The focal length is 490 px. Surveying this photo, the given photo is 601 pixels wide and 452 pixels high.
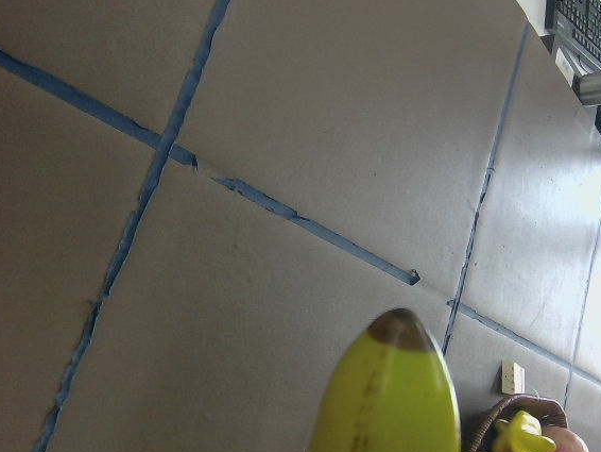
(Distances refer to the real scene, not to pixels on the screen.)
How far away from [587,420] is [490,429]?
0.430 meters

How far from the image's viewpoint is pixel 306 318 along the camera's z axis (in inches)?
16.56

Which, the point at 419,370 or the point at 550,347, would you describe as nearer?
the point at 419,370

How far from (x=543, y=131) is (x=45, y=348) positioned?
68.8 centimetres

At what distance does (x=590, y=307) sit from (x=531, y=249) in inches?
11.12

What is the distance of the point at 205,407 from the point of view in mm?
359

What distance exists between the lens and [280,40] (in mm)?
387

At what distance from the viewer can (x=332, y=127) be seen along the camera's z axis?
43.0 centimetres

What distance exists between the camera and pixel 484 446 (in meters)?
0.599

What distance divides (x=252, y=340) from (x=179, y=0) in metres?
0.249

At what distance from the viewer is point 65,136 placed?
0.938ft

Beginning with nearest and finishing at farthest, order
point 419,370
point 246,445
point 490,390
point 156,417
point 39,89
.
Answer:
point 419,370 → point 39,89 → point 156,417 → point 246,445 → point 490,390

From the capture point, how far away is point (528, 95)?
67.6cm

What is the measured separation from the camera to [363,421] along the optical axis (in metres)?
0.113

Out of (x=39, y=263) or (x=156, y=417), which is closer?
(x=39, y=263)

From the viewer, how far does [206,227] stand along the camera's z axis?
351 millimetres

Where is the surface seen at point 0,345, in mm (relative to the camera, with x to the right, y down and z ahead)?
(-164, 65, 269)

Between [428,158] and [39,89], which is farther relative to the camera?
[428,158]

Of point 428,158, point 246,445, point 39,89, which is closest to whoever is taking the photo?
point 39,89

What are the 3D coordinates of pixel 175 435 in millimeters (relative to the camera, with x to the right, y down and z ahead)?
(-87, 145, 344)

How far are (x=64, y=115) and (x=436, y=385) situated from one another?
25.8 centimetres

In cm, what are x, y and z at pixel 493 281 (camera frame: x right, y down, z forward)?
(24.7, 7.1, 63.5)

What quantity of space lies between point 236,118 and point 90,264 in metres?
0.144
